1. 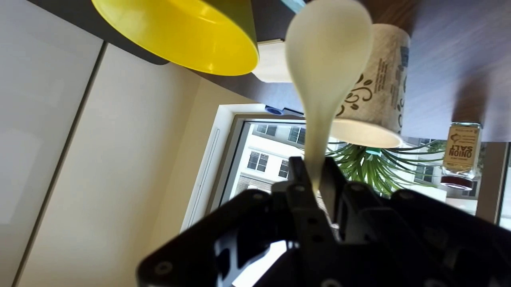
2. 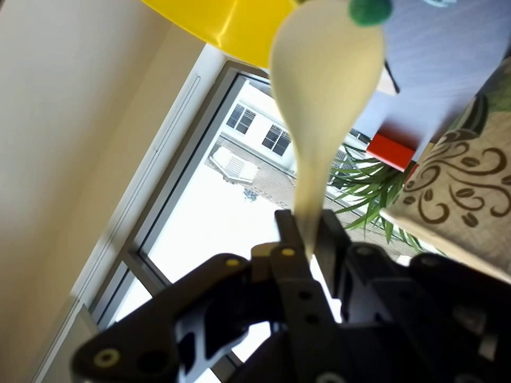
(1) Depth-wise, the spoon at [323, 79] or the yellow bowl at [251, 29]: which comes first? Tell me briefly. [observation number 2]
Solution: The spoon, I think.
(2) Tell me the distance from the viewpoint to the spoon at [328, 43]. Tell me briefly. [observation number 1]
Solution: 13.8 cm, roughly.
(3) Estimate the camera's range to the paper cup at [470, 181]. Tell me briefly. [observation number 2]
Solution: Estimated at 21.2 cm.
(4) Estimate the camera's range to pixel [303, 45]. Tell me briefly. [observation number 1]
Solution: About 14.0 cm from the camera.
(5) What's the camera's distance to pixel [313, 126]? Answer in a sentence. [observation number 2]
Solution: The depth is 14.4 cm.
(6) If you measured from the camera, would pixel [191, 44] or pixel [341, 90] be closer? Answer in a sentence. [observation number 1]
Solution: Pixel [341, 90] is closer to the camera.
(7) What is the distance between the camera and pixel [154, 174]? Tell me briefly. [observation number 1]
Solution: Close to 181.5 cm.
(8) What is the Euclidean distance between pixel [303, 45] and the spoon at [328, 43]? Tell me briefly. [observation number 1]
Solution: About 1.2 cm, straight-line.
